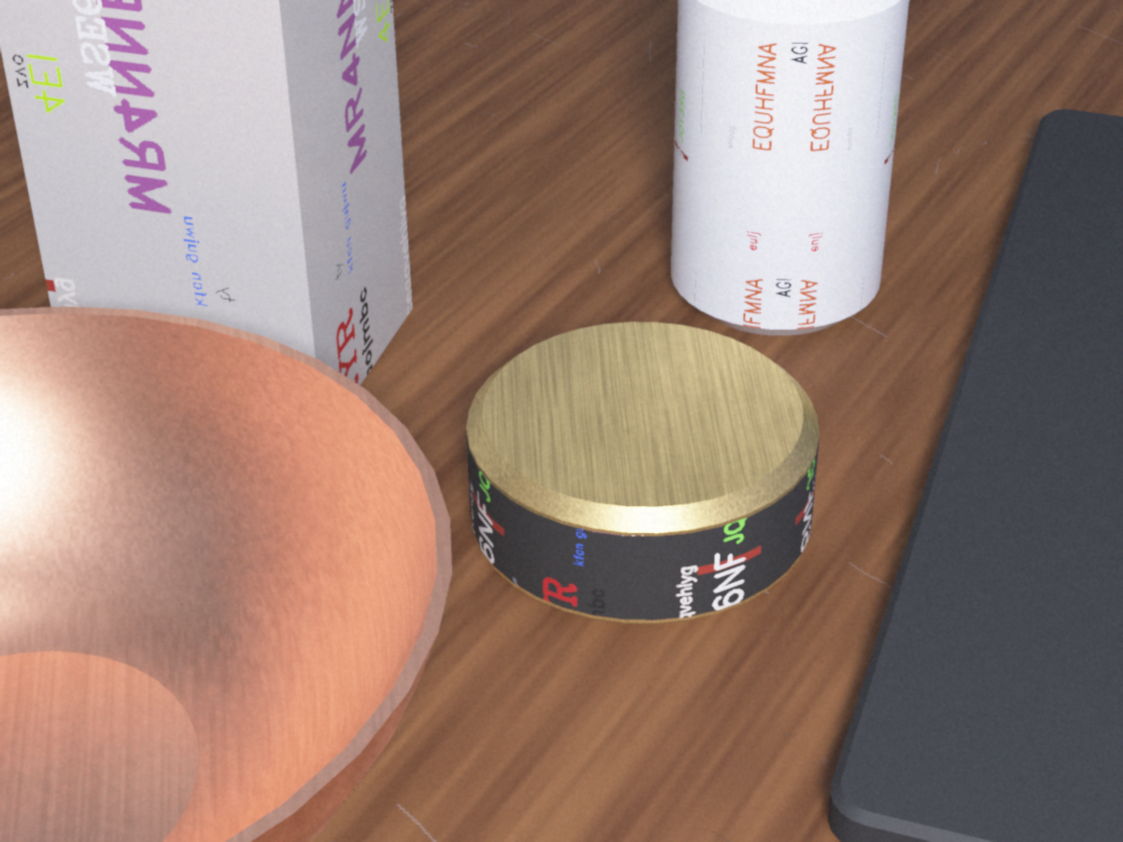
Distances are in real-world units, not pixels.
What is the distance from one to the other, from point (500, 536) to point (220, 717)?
0.078 metres

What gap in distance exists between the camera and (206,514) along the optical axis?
448mm

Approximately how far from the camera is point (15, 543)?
1.487 feet

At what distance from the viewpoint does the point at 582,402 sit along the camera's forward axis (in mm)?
465

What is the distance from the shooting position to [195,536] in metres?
0.448

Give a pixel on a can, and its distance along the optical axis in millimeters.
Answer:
(642, 471), 442 millimeters

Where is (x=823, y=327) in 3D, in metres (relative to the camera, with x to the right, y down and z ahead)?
(0.075, -0.027, 0.551)

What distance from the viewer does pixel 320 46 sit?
467mm

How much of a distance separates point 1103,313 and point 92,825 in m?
0.307

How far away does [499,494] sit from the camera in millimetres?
445

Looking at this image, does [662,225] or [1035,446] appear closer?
[1035,446]

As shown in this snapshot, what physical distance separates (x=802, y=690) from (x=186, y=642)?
14.0cm

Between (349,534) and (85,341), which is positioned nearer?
(349,534)

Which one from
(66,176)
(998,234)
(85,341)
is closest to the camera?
(85,341)

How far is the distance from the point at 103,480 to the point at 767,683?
0.535ft

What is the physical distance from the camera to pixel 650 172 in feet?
2.073

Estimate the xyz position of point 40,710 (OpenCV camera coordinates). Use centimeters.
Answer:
(-11.5, 6.4, 42.5)

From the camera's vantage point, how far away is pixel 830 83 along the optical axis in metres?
0.500
